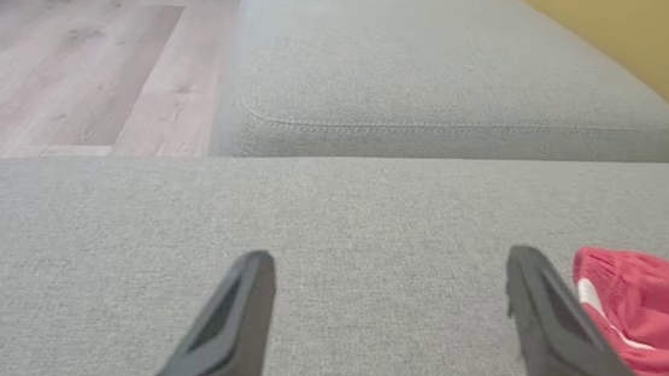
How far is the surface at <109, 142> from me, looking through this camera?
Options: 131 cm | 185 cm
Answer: 131 cm
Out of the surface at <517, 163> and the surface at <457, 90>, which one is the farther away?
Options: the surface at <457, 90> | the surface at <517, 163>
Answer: the surface at <457, 90>
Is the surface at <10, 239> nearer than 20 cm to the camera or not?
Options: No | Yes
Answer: No
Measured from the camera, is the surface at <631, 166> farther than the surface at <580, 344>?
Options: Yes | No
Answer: Yes
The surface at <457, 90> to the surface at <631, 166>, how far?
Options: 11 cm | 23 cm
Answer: 23 cm
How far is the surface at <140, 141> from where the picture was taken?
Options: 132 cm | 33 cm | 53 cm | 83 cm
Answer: 132 cm
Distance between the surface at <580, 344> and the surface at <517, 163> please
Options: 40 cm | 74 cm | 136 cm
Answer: 40 cm
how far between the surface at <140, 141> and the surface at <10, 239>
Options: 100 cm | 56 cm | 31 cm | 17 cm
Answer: 100 cm
